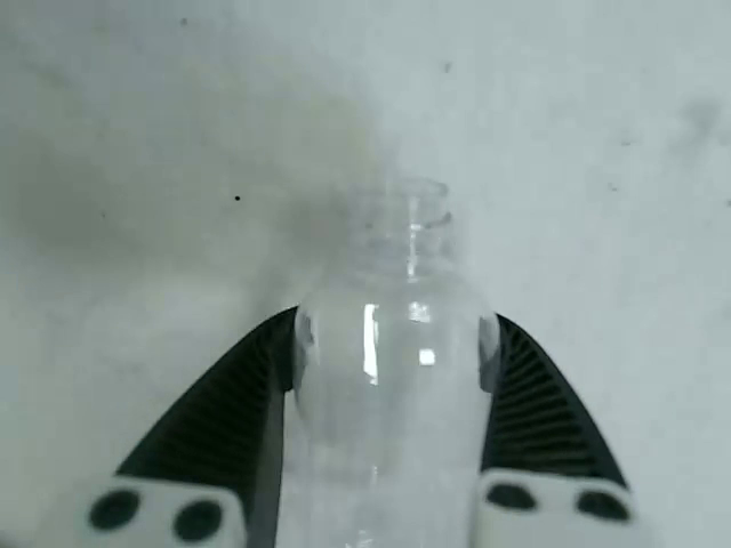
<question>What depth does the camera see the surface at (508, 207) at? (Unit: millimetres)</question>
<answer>approximately 139 millimetres</answer>
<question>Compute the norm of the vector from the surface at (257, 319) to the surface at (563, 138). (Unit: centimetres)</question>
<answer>approximately 9.6 centimetres</answer>
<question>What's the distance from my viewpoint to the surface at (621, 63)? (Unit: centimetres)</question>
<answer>approximately 12.9 centimetres</answer>
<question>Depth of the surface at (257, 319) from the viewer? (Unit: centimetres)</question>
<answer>approximately 14.6 centimetres</answer>
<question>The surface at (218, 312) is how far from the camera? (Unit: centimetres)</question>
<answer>approximately 14.5 centimetres</answer>
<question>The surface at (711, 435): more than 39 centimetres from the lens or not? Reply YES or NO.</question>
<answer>NO</answer>
